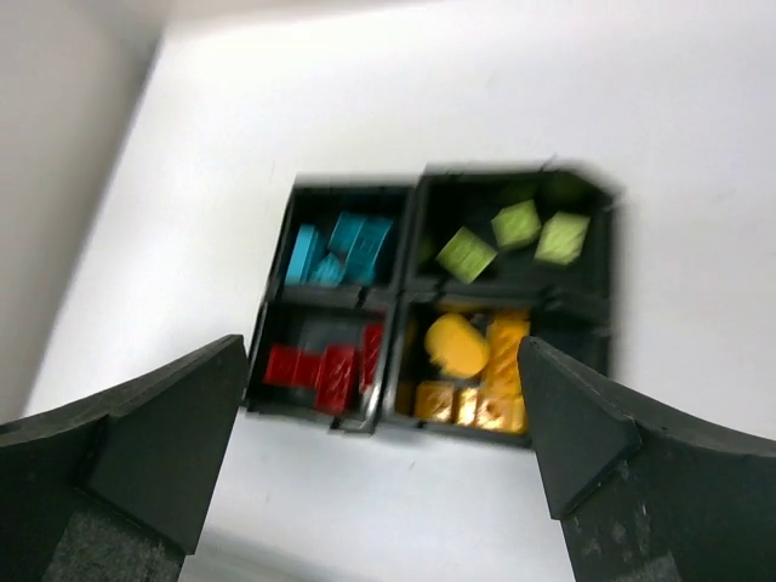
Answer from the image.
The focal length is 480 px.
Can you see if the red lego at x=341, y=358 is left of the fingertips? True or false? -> True.
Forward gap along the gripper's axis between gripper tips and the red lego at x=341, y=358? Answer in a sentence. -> Only counting the approach direction, the red lego at x=341, y=358 is forward of the fingertip plane by 17.8 cm.
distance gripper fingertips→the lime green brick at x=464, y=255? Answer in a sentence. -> Distance from the claw tips to the lime green brick at x=464, y=255 is estimated at 34.2 cm.
